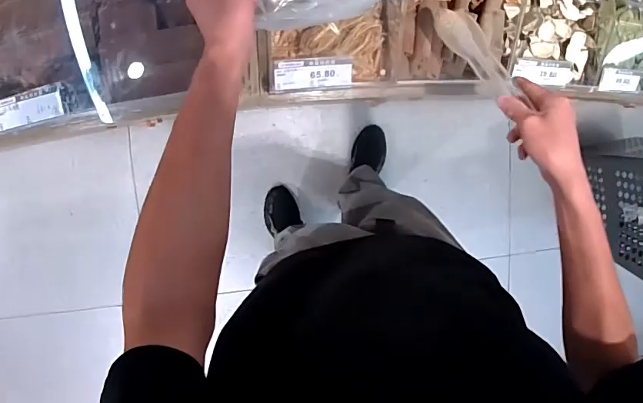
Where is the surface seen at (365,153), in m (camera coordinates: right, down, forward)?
(0.130, -0.142, 1.408)

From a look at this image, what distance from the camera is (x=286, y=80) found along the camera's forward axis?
1.942 feet

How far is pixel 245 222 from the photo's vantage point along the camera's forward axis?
1.417 m

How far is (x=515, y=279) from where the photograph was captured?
5.143ft

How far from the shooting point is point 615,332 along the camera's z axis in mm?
378

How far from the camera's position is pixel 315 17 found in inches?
18.54

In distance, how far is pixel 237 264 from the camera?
4.707 ft

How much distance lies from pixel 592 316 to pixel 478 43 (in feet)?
1.120

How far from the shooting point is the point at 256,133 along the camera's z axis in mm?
1347

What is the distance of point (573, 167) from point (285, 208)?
1.009 m

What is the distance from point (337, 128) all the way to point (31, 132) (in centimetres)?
88.4

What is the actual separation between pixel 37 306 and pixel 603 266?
1.524 metres

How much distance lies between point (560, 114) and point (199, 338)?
1.316 ft

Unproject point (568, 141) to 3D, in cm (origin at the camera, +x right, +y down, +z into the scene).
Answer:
(24.4, -6.5, 42.6)

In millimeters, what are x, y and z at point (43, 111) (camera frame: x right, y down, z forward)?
(-342, -115, 500)

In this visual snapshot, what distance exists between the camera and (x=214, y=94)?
396 millimetres

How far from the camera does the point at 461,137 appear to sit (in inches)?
54.90
